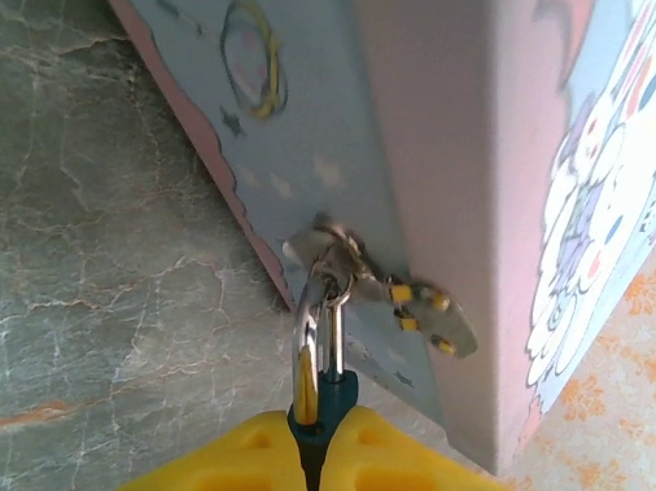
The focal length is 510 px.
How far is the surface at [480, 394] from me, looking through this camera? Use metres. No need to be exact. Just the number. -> 0.10
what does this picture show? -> a close-up of a yellow gripper and some shiny metal parts in front of a pastel box with cartoon characters printed on it.
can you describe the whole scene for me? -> a yellow gripper points at a shiny metal piece with a dark teal base, right up against a pale blue and pink box with cartoon drawings on it. there's a grey marbled surface with pale veins on the left, and a cream surface with an orange pattern in the lower right.
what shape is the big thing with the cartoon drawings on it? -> boxy, with straight edges
